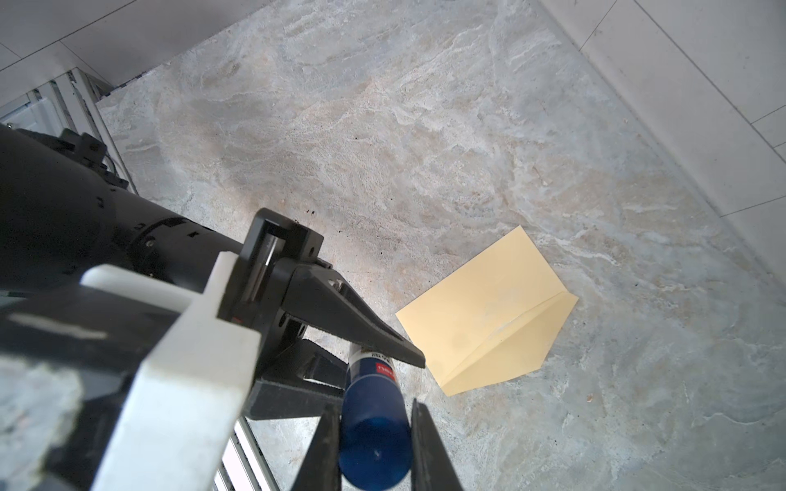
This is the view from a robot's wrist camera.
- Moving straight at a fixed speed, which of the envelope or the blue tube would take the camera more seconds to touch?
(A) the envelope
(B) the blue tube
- A
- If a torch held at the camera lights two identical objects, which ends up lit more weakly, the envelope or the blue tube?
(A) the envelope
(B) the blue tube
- A
